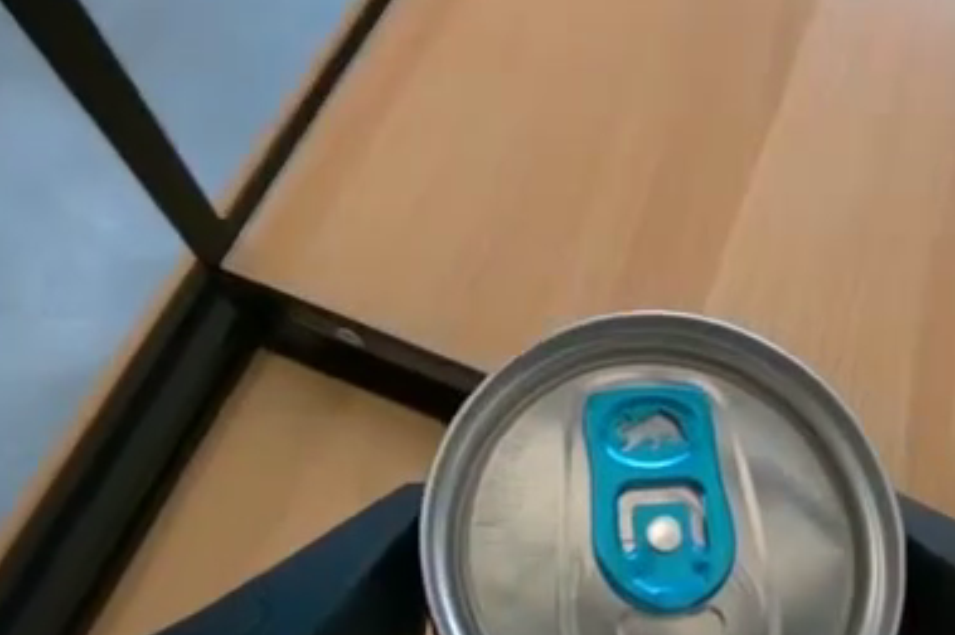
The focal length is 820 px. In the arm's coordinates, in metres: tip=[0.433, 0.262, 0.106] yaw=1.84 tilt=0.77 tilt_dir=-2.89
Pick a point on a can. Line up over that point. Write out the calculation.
Can: at (663, 555)
Going straight down, the gripper lands at: (624, 515)
Offset right in the image ≈ 0.001 m
Offset up in the image ≈ -0.010 m
Image right, in the arm's axes = (cos(yaw), sin(yaw)) = (cos(1.84), sin(1.84)) = (-0.266, 0.964)
Image up, in the arm's axes = (-sin(yaw), cos(yaw)) = (-0.964, -0.266)
Move = offset right * image right + offset up * image up = 0.001 * (-0.266, 0.964) + (-0.010) * (-0.964, -0.266) = (0.009, 0.004) m
Target = tip + move = (0.433, 0.262) + (0.009, 0.004) = (0.442, 0.266) m
Distance to move = sqrt(0.009^2 + 0.004^2) = 0.010 m
Lined up before moving (within 0.02 m)? 0.010 < 0.02, so yes
